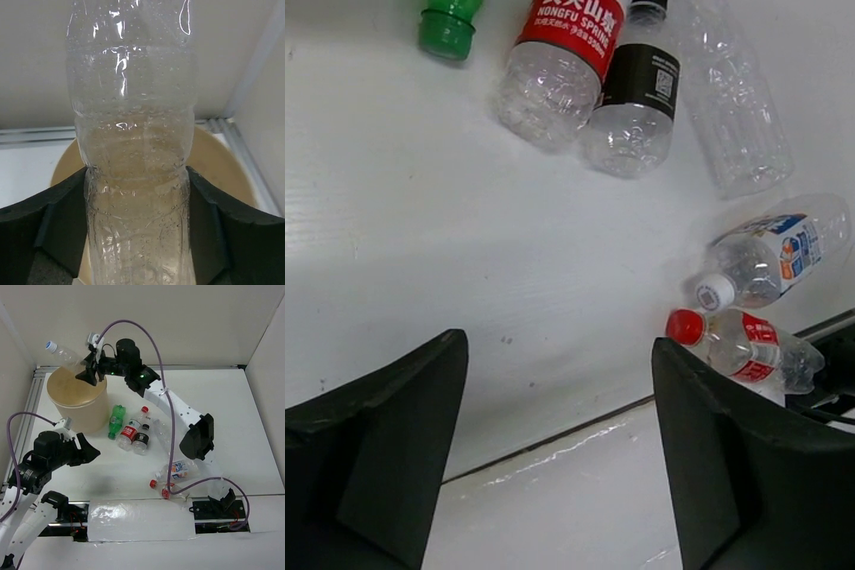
[request] Give the depth of the red-labelled bottle at column 563, row 58 relative to the camera. Give it in centimetres.
[reply] 27.8 cm.
[request] Estimate the distance between the camera and the green bottle at column 449, row 30. Give it in centimetres.
[reply] 27.3 cm.
[request] Determine whether the blue-white labelled bottle at column 773, row 256 is located at a distance greater than 20 cm from the camera.
[reply] Yep.
[request] please estimate depth for the red-capped bottle at column 748, row 350
Give it in centimetres.
[reply] 40.1 cm.
[request] Pixel column 340, row 540 is less than 3.9 cm from camera, true?
[reply] Nope.
